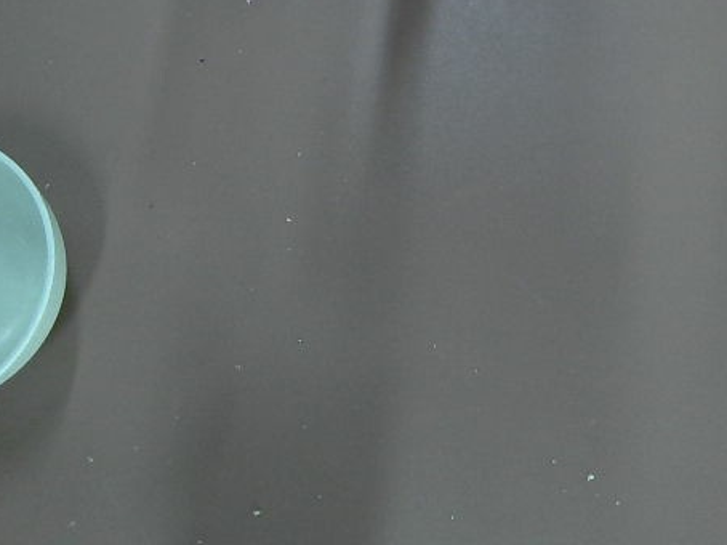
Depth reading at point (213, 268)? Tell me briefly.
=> 39.7 cm.
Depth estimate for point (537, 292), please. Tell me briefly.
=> Maybe 38.5 cm.
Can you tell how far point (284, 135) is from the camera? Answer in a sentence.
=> It's 40.7 cm away.
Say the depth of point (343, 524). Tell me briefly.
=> 37.4 cm or so.
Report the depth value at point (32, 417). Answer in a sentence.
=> It's roughly 39.1 cm from the lens.
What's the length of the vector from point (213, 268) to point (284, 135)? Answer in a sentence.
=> It comes to 8.2 cm.
